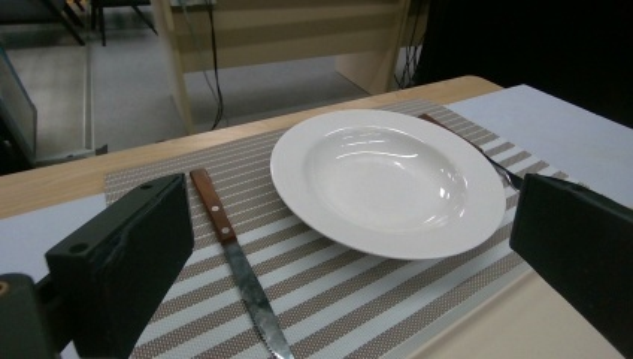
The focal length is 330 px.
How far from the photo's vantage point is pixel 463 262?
0.265m

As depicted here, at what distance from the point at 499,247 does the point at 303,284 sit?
17.5 centimetres

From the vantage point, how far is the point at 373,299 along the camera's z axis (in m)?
0.235

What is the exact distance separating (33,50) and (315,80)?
7.178 ft

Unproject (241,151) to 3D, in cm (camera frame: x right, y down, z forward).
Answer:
(-8.6, -3.2, 36.9)

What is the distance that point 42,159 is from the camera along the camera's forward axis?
1455 millimetres

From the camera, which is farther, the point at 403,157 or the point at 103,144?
the point at 103,144

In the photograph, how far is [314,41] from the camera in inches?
63.69

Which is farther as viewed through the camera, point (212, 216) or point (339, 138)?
point (339, 138)

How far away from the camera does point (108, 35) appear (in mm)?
2835

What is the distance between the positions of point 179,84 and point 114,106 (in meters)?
0.692

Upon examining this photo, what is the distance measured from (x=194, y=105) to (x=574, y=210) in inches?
80.77

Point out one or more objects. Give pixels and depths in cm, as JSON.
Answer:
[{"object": "knife", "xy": [235, 258], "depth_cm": 24.9}, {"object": "tray", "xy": [515, 329], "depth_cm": 22.0}, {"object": "plate", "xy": [388, 180], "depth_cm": 33.4}]

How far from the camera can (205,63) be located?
140.5cm

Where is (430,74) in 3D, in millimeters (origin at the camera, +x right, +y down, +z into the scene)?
(542, -501, 1533)

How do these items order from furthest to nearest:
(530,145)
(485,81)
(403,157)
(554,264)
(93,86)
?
1. (93,86)
2. (485,81)
3. (530,145)
4. (403,157)
5. (554,264)

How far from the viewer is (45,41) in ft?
8.624

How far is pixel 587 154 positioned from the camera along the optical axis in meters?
0.410
